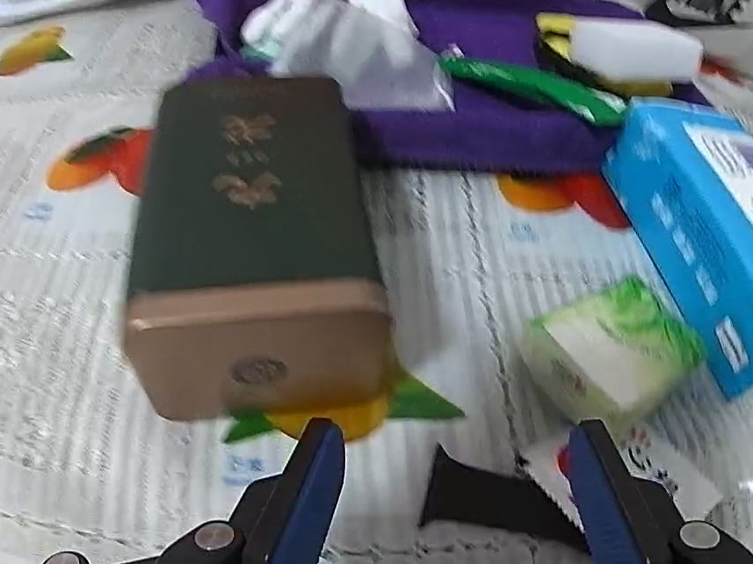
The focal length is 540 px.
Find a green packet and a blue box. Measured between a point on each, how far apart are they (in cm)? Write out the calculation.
Green packet: pixel (608, 357), depth ≈ 19.8 cm
Blue box: pixel (745, 261), depth ≈ 21.0 cm
Difference across the image ≈ 7.8 cm
Depth difference = 21.0 - 19.8 = 1.2 cm
Straight-line distance = sqrt(difference across the image^2 + depth difference^2) = sqrt(7.8^2 + 1.2^2) = 7.9 cm
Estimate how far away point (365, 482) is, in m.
0.175
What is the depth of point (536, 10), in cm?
41.1
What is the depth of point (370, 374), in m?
0.176
